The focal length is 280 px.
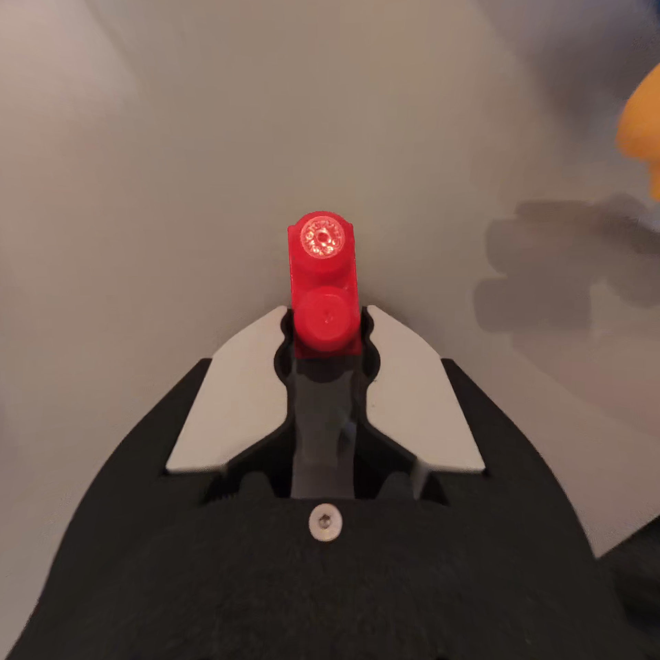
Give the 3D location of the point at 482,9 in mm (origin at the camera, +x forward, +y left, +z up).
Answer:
(164, -90, 189)

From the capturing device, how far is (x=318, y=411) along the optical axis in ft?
0.47

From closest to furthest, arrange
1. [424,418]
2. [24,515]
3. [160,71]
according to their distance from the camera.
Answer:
1. [424,418]
2. [24,515]
3. [160,71]

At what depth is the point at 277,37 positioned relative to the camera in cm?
15.9

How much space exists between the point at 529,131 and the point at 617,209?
0.07 metres

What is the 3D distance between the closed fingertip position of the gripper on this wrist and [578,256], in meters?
0.14

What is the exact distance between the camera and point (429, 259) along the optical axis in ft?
0.50

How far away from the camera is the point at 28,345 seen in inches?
5.56

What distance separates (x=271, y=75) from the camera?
157 millimetres

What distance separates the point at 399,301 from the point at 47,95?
22.4 centimetres

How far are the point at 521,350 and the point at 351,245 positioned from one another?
0.360ft

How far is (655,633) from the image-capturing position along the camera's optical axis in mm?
203

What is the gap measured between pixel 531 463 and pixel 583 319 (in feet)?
0.43

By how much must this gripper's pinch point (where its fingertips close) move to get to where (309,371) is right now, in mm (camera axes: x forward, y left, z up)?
(1, 10, -31)

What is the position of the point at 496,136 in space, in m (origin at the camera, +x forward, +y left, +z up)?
(0.158, -0.095, 0.110)

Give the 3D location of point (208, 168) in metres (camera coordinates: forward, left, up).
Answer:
(0.152, 0.067, 0.089)

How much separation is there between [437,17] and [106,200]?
21.6 cm

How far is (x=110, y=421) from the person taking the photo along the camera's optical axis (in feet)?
0.46

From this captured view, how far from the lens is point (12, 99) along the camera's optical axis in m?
0.15

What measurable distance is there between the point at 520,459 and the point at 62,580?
0.294 feet

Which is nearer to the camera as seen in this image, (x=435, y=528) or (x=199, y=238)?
(x=435, y=528)

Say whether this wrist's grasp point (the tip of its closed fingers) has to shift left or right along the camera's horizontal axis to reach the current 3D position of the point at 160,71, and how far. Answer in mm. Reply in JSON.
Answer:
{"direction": "left", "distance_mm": 95}

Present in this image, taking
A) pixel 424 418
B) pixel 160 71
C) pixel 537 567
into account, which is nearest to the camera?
pixel 537 567

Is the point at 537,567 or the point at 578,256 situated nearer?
the point at 537,567

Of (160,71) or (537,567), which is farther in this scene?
(160,71)

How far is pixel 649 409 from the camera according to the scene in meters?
0.15

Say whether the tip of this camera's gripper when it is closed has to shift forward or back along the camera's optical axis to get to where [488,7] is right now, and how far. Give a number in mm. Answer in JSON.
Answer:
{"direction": "forward", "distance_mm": 21}
